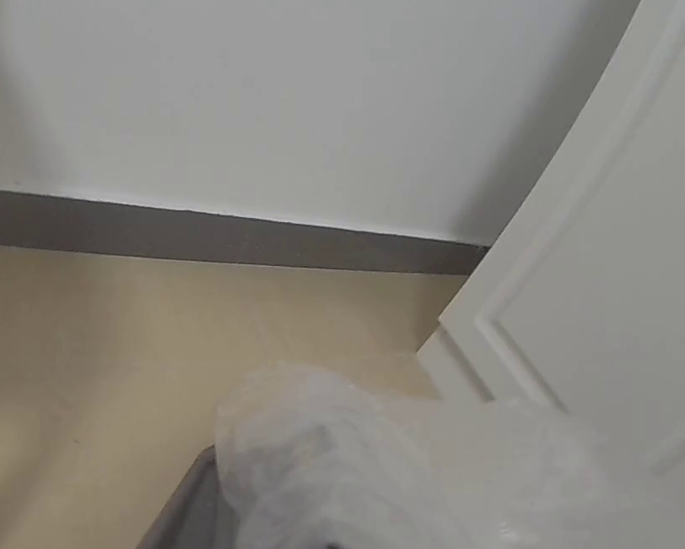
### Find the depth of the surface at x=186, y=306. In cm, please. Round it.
58

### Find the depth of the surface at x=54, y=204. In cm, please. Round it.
49

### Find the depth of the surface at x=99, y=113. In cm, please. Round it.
44

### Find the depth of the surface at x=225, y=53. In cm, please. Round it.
47

